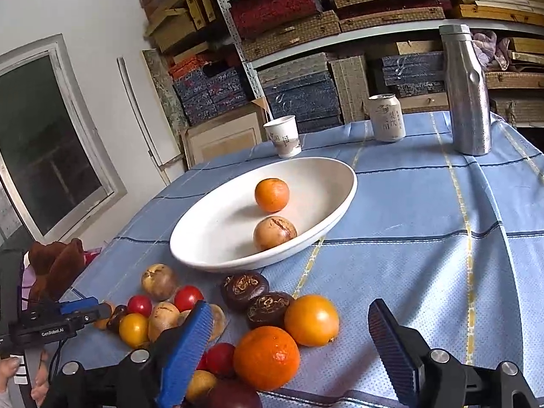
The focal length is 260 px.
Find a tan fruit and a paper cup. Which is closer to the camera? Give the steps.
Tan fruit: at (274, 233), depth ≈ 25.3 cm
Paper cup: at (284, 135), depth ≈ 53.7 cm
Depths: 25.3 < 53.7
Closer: tan fruit
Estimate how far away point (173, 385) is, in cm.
7.2
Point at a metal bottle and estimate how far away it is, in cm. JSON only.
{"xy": [465, 89], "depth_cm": 28.2}
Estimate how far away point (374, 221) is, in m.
0.283
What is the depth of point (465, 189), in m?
0.271
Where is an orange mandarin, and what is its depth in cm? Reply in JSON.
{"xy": [271, 194], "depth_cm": 33.9}
